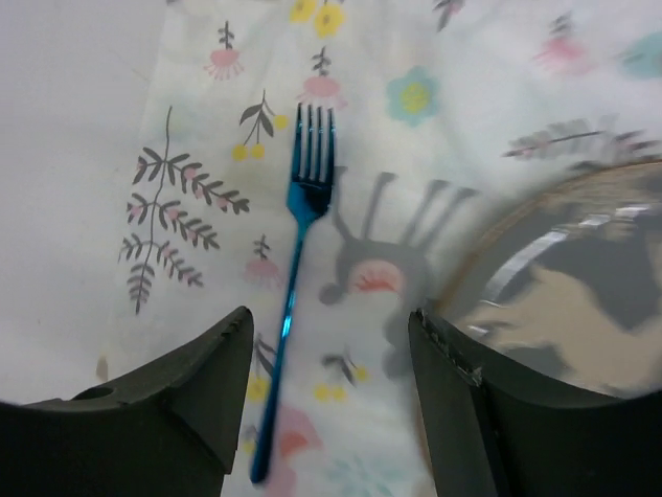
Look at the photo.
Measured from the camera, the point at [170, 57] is 0.22 metres away.
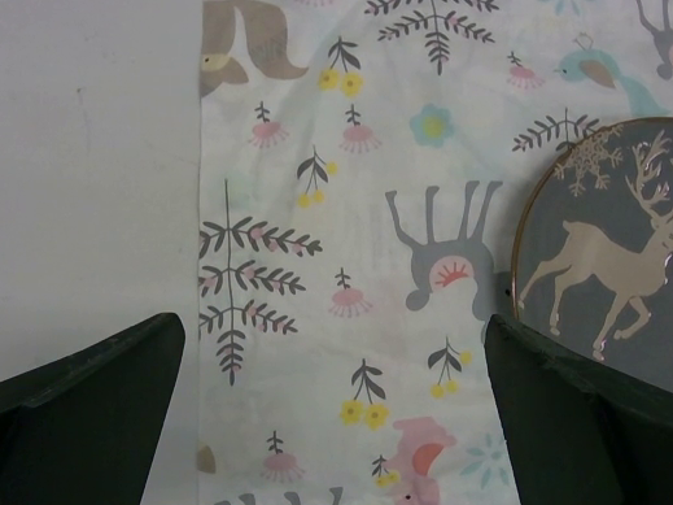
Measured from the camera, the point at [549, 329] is 0.29 metres away.
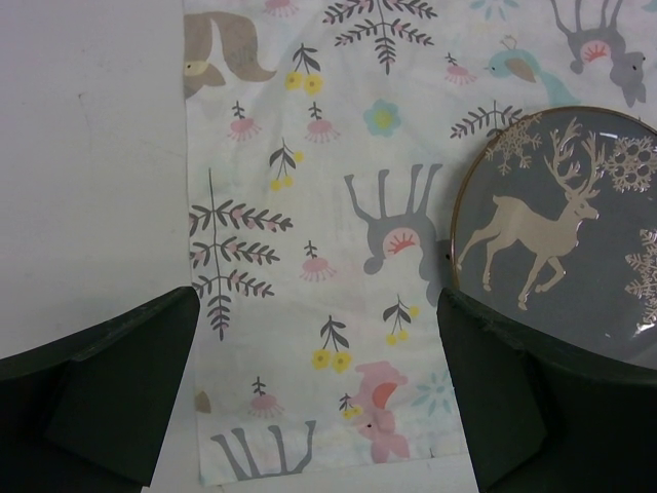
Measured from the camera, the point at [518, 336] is 0.09 metres away.
